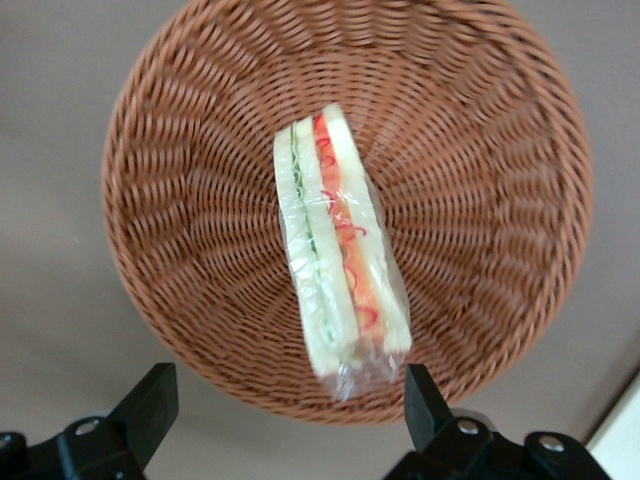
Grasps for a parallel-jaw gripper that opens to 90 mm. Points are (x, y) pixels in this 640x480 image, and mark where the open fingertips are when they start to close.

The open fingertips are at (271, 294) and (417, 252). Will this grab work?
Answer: Yes

